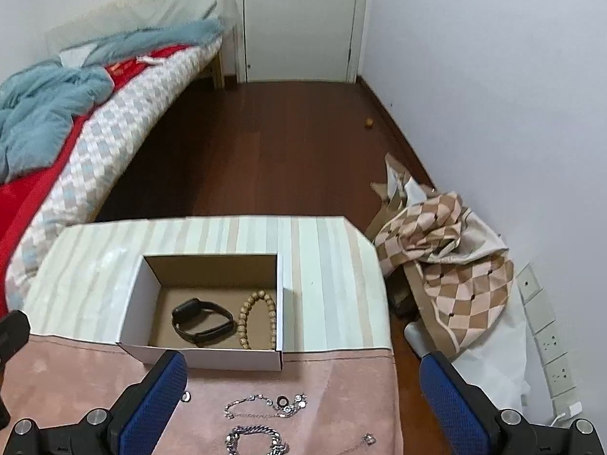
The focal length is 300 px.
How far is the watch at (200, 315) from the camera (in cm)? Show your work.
True span ≈ 5.7 cm
Edge pixels: (193, 298), (211, 341)
Span in pixels = √((211 − 193)² + (341 − 298)²) = 47 px
Distance from the camera = focal length × true span ÷ span in pixels = 300 × 5.7 ÷ 47 = 36.4 cm
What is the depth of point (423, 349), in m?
0.749
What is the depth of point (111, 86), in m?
0.739
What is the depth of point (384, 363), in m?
0.346
